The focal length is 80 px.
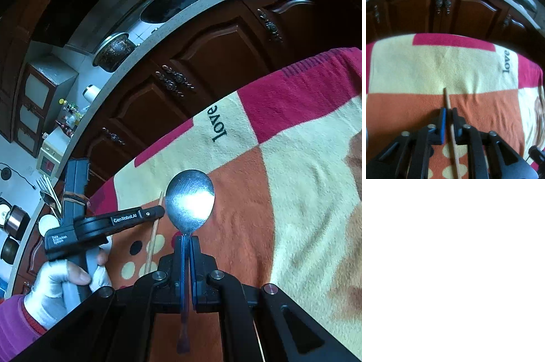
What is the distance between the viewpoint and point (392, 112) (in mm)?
104

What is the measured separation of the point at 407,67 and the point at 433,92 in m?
0.060

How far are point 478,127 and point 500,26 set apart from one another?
25.18 inches

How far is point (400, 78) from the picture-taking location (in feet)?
0.391

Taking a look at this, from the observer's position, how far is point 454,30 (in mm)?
449

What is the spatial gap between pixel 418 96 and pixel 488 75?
134mm

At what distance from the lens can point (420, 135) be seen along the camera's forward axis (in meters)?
0.062

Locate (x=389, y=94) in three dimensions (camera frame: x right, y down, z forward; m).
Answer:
(-0.112, 0.008, 0.112)

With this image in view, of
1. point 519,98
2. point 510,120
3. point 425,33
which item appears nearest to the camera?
point 425,33

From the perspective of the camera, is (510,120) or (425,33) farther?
(510,120)

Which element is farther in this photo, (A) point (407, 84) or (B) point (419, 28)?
(B) point (419, 28)

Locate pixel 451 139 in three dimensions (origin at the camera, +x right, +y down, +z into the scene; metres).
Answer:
(-0.005, 0.073, 0.108)

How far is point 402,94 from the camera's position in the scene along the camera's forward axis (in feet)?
0.389

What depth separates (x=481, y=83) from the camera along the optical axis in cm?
15.4

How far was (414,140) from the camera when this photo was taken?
2.37 inches

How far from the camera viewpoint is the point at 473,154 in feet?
0.148

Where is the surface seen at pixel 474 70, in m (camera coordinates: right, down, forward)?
(0.034, -0.034, 0.149)

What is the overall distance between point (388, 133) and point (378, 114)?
37 mm

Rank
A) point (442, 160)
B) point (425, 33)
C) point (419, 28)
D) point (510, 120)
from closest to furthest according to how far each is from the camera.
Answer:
point (442, 160), point (425, 33), point (510, 120), point (419, 28)

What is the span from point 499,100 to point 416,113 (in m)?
0.153

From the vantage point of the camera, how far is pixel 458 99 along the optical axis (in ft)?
0.454

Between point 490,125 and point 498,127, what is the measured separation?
0.065 ft

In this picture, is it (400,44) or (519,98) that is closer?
(400,44)
